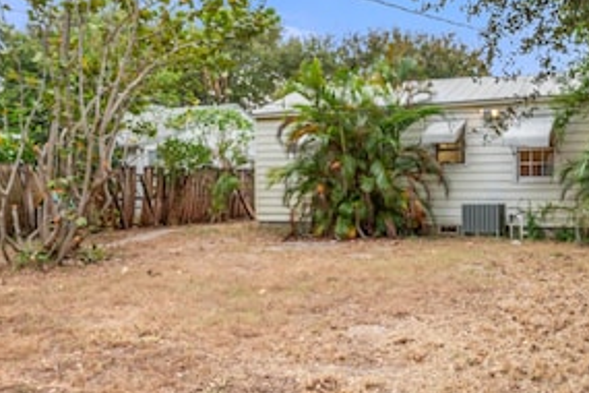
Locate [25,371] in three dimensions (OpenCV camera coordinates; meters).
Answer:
(-1.21, 0.81, 2.96)

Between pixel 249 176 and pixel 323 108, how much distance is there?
227 inches

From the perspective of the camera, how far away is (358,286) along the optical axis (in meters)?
4.83

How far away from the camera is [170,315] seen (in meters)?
3.97

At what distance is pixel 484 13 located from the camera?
333cm

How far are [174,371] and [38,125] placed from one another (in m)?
9.53

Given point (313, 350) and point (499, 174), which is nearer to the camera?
point (313, 350)

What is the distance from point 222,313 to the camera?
3987 mm

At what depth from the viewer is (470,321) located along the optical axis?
3.56 metres

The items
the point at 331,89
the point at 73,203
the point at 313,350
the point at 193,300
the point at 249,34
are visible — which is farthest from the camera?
the point at 331,89

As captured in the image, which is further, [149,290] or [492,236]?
[492,236]

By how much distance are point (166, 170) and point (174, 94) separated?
96.5 inches

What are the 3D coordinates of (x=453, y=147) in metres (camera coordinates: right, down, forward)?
(2.59, -0.78, 9.12)

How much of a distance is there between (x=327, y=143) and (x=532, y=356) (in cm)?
586

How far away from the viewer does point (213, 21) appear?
5719mm

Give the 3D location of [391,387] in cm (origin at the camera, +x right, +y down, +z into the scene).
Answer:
(43, 83, 250)

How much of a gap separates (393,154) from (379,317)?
4834 mm

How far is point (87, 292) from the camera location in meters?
4.84

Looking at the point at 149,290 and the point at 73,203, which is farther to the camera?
the point at 73,203

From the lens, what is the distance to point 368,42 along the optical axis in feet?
68.6

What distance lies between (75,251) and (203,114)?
7.01 meters

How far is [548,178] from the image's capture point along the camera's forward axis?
8388 mm

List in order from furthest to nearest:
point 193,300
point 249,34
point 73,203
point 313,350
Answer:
1. point 73,203
2. point 249,34
3. point 193,300
4. point 313,350
